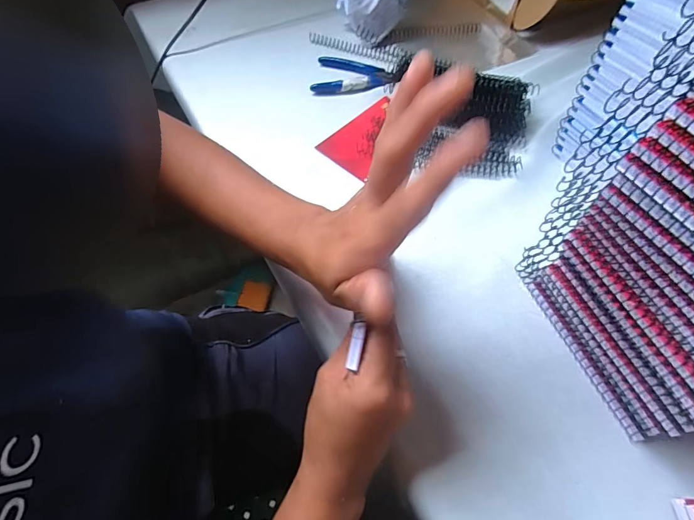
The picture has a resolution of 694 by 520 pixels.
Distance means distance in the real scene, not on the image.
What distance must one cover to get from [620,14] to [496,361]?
0.310 metres

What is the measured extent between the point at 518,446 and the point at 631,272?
0.144 metres

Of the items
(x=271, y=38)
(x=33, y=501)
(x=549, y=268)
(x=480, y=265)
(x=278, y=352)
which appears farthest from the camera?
(x=271, y=38)

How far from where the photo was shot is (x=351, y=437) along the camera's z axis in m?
0.250

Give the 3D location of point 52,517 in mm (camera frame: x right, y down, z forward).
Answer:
(-142, 123, 198)

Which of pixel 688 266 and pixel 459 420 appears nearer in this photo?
pixel 688 266

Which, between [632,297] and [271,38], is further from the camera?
[271,38]

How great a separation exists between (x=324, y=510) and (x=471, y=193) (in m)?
0.314

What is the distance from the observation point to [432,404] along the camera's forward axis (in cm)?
31.0

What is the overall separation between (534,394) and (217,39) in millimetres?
595

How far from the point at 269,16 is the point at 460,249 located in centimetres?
48.4

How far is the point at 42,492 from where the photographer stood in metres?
0.194

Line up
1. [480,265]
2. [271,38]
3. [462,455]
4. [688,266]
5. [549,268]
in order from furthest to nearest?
[271,38] > [480,265] > [549,268] > [462,455] > [688,266]

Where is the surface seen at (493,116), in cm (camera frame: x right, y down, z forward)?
(16.3, -16.1, 43.2)

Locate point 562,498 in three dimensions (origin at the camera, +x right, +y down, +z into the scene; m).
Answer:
(0.144, 0.157, 0.284)

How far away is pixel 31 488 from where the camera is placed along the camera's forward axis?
18.9 centimetres

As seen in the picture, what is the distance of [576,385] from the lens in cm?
32.0

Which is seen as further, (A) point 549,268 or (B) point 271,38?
(B) point 271,38

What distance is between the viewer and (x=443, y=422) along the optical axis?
0.305 m

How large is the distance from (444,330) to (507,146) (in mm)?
228

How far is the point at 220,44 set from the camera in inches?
21.64

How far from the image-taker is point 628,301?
0.867ft

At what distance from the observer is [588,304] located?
0.303 metres
